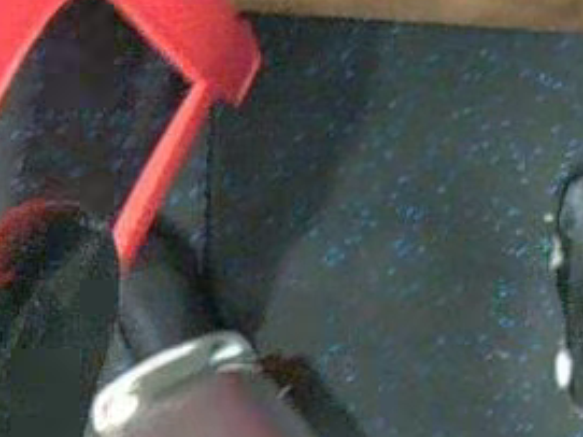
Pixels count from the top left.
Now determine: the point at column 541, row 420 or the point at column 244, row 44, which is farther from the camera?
point at column 541, row 420
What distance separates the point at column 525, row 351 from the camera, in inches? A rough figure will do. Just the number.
27
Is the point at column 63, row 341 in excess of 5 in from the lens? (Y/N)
N
